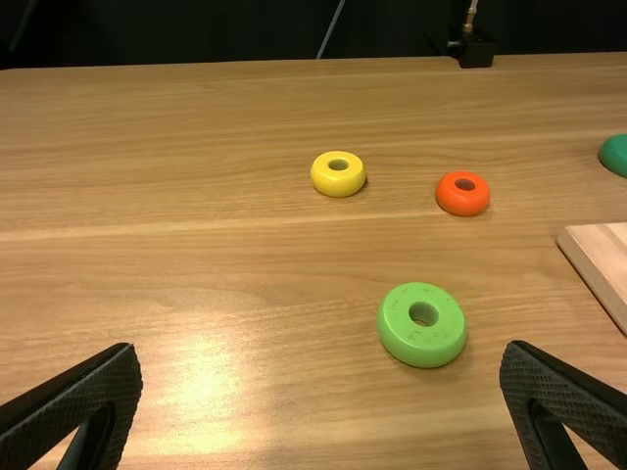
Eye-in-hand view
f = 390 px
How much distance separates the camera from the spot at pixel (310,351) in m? About 0.229 m.
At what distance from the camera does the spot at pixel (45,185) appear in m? About 0.347 m.
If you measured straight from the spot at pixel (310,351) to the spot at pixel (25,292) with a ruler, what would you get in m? About 0.200 m.
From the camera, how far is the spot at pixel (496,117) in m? About 0.439 m.
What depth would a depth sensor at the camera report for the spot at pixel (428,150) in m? About 0.388 m.
